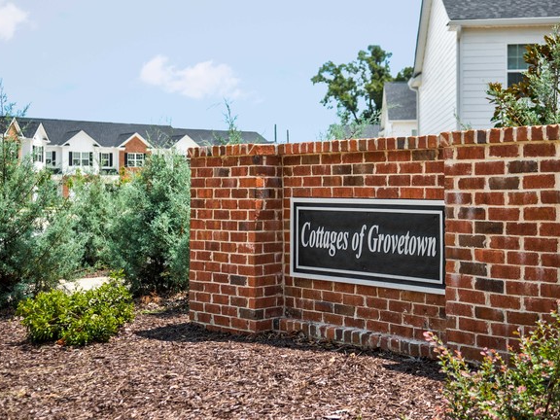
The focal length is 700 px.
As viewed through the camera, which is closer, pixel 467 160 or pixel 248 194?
pixel 467 160

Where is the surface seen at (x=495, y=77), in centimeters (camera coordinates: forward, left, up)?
(1706, -527, 325)

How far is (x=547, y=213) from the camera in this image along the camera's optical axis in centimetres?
458

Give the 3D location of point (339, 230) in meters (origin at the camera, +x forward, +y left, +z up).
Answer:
(5.95, -0.51, -0.18)

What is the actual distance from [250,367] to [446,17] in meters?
14.7

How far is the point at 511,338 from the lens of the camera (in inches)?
188

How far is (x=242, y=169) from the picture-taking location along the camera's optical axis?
6.40 meters

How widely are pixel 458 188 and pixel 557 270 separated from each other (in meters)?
0.89

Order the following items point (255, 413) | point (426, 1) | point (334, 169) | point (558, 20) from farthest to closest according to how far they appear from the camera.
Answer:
point (426, 1), point (558, 20), point (334, 169), point (255, 413)

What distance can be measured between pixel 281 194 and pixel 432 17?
16383mm

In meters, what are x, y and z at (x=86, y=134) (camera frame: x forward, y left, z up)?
(62.50, 17.26, 6.71)

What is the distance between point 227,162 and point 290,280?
49.1 inches

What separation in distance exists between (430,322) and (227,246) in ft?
6.80

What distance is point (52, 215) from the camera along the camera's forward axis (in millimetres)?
9626

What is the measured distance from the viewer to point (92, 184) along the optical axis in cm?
1471

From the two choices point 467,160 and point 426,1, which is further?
point 426,1

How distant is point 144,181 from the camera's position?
9.92 metres

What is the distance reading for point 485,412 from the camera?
335cm

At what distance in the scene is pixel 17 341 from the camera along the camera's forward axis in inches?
269

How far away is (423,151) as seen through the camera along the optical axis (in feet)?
17.6

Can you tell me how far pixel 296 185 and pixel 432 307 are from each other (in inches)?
66.6

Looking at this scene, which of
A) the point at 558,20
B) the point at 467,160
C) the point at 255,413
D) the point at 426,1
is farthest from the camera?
the point at 426,1

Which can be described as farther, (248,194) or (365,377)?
(248,194)
